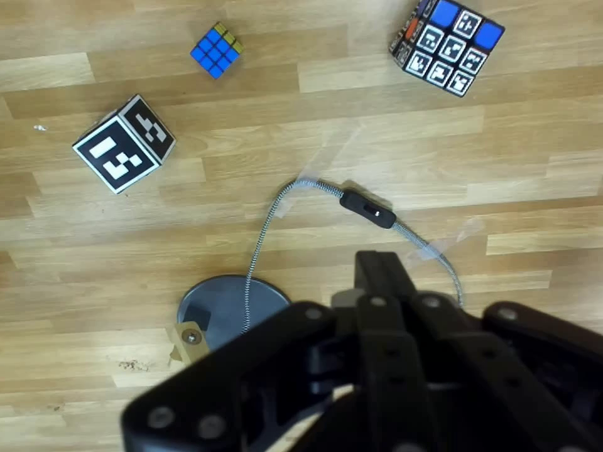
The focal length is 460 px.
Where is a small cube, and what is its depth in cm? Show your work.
Location: (215, 50)
Endpoints: (201, 67), (233, 35)
Apparent size = sqrt((233 - 201)^2 + (67 - 35)^2) = 45 px
True size: about 3.5 cm
Distance from the camera = focal length * true size / apparent size = 460 * 3.5 / 45 = 35.8 cm
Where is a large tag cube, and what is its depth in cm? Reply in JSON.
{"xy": [124, 144], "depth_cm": 38.3}
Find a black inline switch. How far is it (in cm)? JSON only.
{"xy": [367, 208], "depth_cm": 46.4}
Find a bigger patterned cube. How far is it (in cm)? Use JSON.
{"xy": [448, 46], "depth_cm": 34.0}
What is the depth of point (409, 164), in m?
0.45
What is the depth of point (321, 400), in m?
0.12
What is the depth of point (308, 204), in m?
0.48
